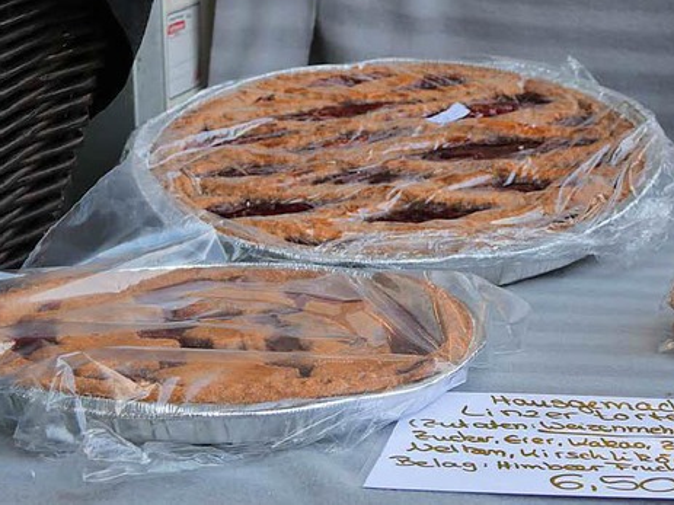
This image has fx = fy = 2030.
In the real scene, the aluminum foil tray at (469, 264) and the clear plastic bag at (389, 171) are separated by 13 centimetres, point to point.
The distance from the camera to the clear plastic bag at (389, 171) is 114 centimetres.
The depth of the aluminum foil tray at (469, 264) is 103 centimetres.
